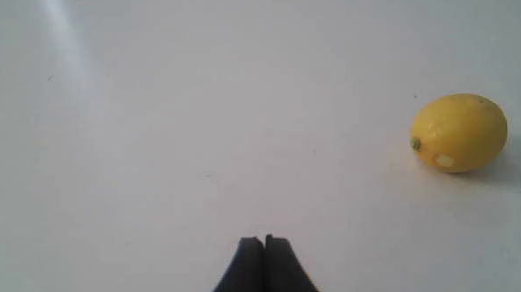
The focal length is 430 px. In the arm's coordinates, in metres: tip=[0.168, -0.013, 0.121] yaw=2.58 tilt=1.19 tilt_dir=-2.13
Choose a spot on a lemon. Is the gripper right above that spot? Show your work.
Lemon: pixel (459, 132)
Spot straight below the gripper: below the image
Gap right in the image ~ 0.131 m
Gap up in the image ~ 0.154 m
Image right, in the arm's axes = (cos(yaw), sin(yaw)) = (cos(2.58), sin(2.58)) = (-0.846, 0.533)
Image up, in the arm's axes = (-sin(yaw), cos(yaw)) = (-0.533, -0.846)
Move = gap right * image right + gap up * image up = 0.131 * (-0.846, 0.533) + 0.154 * (-0.533, -0.846) = (-0.193, -0.060) m
New position = tip + move = (0.168, -0.013) + (-0.193, -0.060) = (-0.025, -0.073) m
Distance to move = sqrt((-0.193)**2 + (-0.060)**2) = 0.202 m
Lined up (within 0.02 m)? 0.202 >= 0.02, so no
